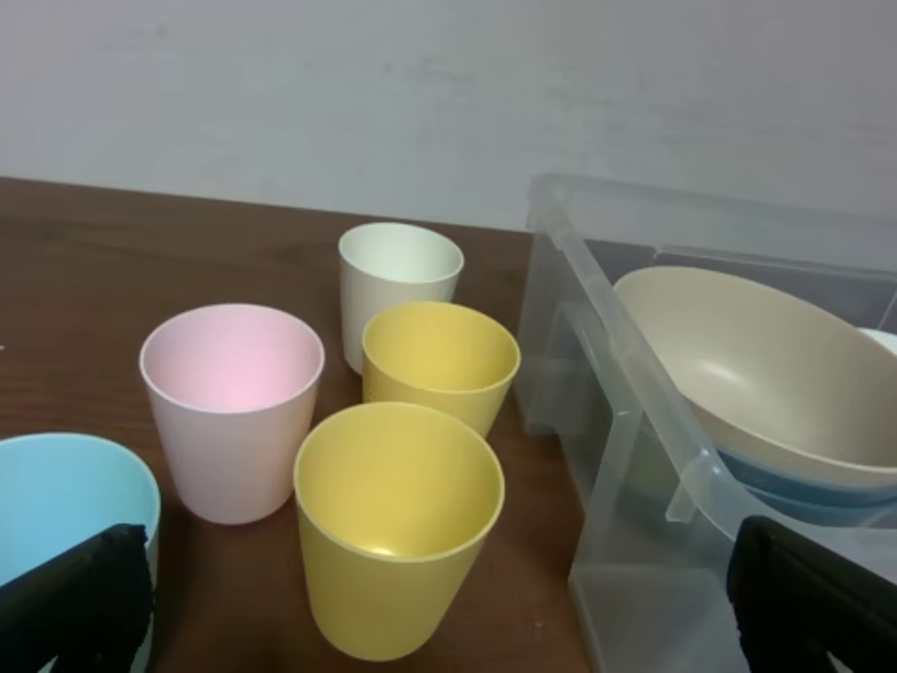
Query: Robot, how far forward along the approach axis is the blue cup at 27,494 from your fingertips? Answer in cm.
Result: around 9.2 centimeters
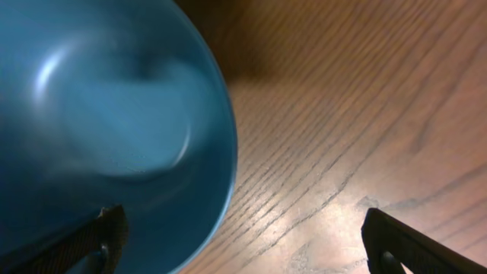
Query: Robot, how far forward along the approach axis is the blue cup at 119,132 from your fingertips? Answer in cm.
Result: around 8.4 centimeters
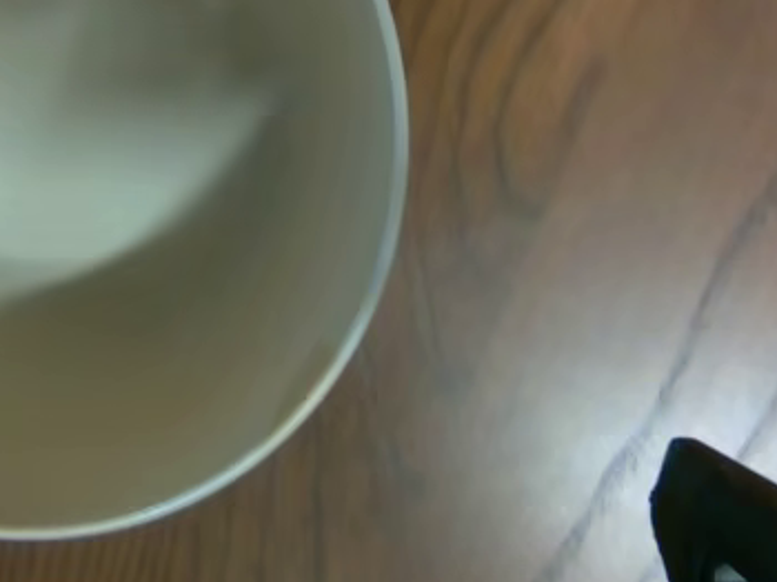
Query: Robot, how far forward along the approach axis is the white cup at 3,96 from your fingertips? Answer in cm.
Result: around 13.1 centimeters
